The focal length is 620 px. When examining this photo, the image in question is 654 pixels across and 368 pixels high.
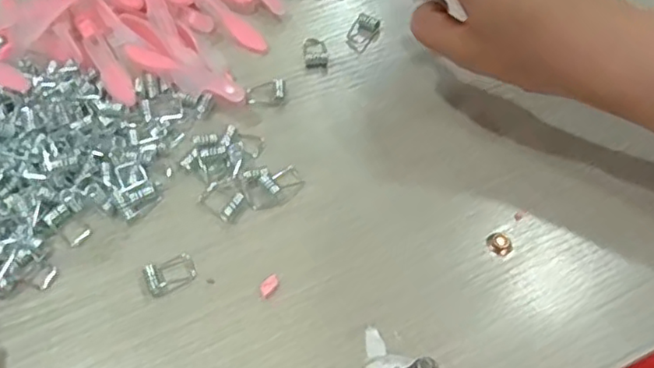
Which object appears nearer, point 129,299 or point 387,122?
point 129,299

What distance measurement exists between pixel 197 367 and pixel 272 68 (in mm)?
182

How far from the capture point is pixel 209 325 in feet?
0.926

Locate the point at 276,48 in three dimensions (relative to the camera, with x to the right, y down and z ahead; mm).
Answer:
(-31, -83, 382)

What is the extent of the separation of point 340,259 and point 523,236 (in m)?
0.093

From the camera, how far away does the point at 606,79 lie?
0.285 m

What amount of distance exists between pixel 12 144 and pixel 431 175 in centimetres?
22.0

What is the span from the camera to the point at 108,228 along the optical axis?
31.1 cm

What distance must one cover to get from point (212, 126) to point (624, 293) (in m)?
0.227

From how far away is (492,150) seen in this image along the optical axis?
0.336 meters

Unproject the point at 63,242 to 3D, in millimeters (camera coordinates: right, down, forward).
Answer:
(-130, 29, 305)

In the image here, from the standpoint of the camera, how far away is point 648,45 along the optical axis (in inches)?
11.12

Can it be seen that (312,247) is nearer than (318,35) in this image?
Yes

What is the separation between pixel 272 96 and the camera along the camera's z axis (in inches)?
14.04

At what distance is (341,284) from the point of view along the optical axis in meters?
0.295

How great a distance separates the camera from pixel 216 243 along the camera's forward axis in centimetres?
30.7

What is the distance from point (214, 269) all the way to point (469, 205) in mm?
133

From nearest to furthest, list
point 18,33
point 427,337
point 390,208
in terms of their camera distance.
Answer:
point 427,337 → point 390,208 → point 18,33

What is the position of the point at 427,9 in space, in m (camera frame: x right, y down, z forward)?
(0.052, -0.089, 0.318)

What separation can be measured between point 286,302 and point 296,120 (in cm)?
10.9

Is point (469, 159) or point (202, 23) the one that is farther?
point (202, 23)

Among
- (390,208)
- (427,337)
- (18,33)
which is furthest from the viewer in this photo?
(18,33)

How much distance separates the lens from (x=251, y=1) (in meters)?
0.396
